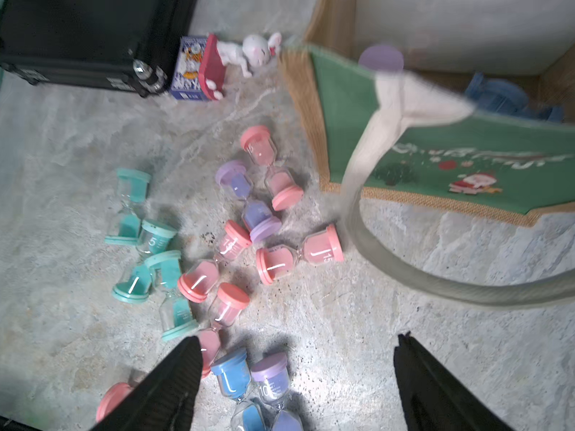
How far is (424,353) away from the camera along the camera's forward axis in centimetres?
8.0

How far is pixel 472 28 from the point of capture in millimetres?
235

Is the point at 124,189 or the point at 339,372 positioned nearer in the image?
the point at 339,372

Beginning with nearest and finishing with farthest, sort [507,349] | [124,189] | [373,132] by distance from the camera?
[373,132] → [507,349] → [124,189]

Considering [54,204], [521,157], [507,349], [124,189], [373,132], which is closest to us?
[373,132]

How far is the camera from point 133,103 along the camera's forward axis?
402mm

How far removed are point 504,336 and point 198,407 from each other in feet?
1.27

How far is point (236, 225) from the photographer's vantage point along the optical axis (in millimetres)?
330

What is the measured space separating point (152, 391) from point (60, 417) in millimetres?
451

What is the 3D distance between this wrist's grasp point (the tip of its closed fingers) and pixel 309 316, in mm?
233

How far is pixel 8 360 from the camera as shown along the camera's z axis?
1.227 ft

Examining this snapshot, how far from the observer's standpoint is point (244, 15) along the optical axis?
394 millimetres

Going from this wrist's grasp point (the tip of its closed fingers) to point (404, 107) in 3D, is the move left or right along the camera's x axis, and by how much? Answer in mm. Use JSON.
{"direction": "right", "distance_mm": 53}

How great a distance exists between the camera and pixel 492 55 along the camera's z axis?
0.26 meters

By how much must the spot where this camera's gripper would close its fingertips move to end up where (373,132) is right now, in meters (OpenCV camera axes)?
(0.044, -0.091, 0.034)

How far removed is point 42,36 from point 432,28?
0.54 meters

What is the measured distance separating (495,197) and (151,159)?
46.2 centimetres

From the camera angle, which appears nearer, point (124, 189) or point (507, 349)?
point (507, 349)

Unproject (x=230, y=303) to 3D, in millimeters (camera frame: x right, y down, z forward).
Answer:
(-70, 102, 303)

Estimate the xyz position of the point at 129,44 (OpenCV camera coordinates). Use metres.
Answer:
(-0.220, -0.222, 0.341)

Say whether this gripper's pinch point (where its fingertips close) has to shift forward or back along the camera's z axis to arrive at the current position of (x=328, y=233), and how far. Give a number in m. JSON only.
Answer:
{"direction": "forward", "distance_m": 0.200}

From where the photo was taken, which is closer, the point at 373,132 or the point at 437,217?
the point at 373,132

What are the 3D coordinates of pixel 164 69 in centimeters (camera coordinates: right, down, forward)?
(-18.8, -20.8, 37.2)

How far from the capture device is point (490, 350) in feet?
0.91

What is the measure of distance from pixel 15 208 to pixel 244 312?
1.375 ft

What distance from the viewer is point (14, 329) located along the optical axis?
1.246 ft

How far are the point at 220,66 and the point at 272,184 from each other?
0.647ft
